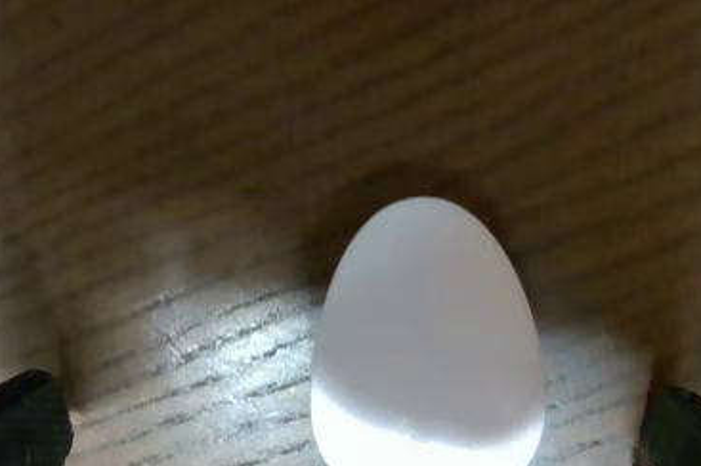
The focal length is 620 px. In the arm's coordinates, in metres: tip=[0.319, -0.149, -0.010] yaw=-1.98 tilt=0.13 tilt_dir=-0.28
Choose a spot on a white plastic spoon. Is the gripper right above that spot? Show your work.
White plastic spoon: pixel (424, 338)
Going straight down, the gripper lands at: (350, 429)
Gap right in the image ≈ 0.011 m
Gap up in the image ≈ 0.018 m
Image right, in the arm's axes = (cos(yaw), sin(yaw)) = (cos(-1.98), sin(-1.98)) = (-0.398, -0.917)
Image up, in the arm's axes = (-sin(yaw), cos(yaw)) = (0.917, -0.398)
Move = gap right × image right + gap up × image up = 0.011 × (-0.398, -0.917) + 0.018 × (0.917, -0.398) = (0.012, -0.017) m
Goal = tip + move = (0.319, -0.149) + (0.012, -0.017) = (0.331, -0.166) m
Length of the move = √(0.012² + (-0.017)²) = 0.021 m
Lined up (within 0.02 m)? 0.021 ≥ 0.02, so no
